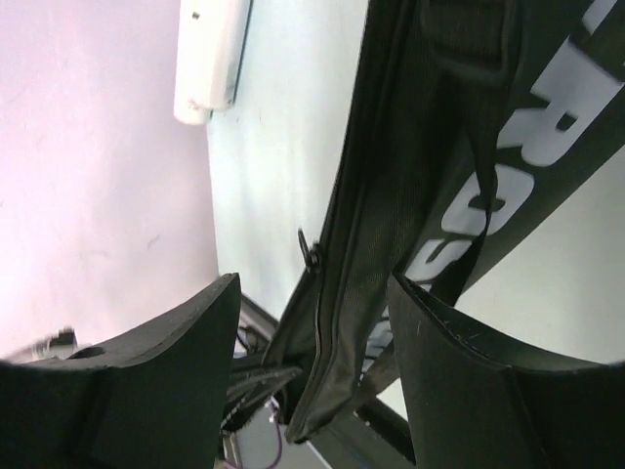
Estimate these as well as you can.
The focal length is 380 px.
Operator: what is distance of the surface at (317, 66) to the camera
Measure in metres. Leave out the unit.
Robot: 0.425
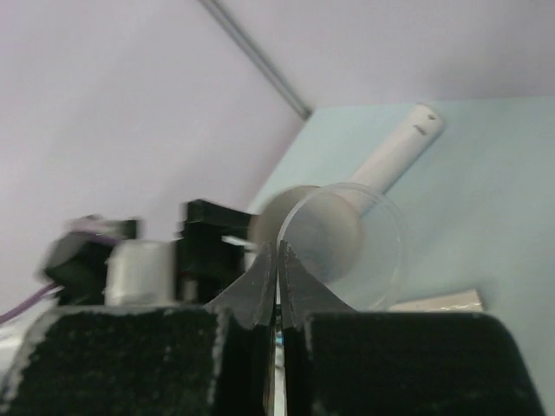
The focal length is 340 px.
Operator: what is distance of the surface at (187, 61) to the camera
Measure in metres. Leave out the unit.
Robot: 0.792
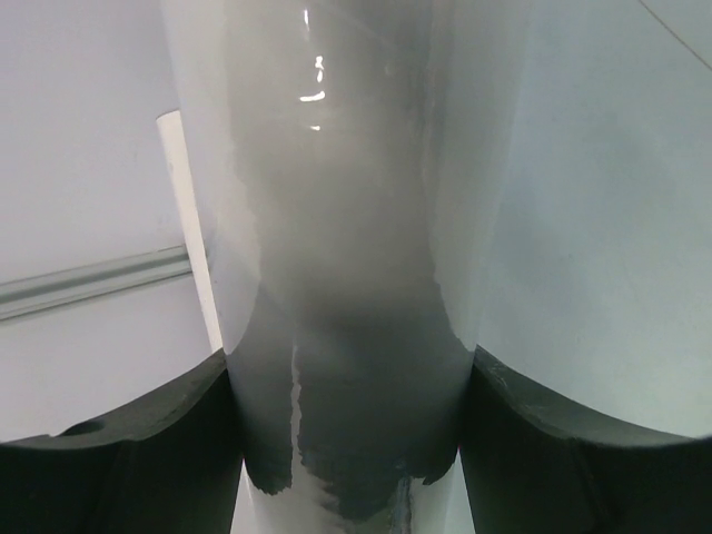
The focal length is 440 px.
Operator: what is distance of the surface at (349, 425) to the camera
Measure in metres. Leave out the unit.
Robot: 0.085
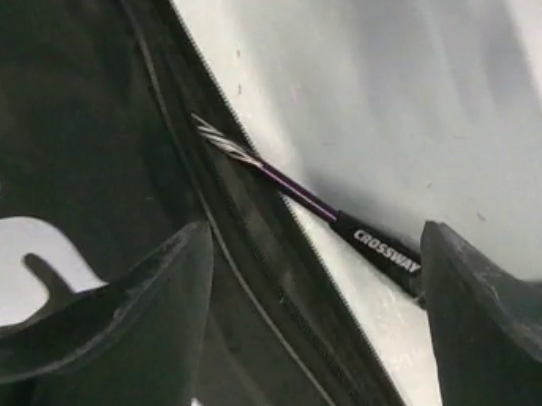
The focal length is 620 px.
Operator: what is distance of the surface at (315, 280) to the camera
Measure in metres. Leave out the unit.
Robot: 0.274
